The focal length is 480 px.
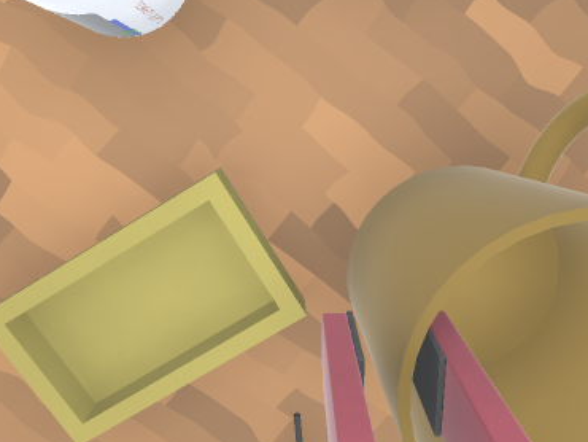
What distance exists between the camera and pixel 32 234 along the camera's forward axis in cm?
19.0

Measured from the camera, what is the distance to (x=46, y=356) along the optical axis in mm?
192

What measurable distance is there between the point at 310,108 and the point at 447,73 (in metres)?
0.05

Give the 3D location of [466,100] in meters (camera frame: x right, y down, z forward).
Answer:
(0.067, -0.047, 0.183)

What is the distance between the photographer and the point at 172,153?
0.18 metres

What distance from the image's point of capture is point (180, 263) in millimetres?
191

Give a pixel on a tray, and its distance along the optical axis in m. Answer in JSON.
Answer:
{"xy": [147, 309], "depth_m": 0.195}

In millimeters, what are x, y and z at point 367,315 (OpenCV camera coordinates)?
(23, 30, 150)

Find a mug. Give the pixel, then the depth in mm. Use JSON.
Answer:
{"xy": [574, 318], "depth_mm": 183}

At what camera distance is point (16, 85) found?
178 millimetres

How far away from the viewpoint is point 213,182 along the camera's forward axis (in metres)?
0.17

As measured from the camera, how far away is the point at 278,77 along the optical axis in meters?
0.18

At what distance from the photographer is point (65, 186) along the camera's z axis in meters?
0.19
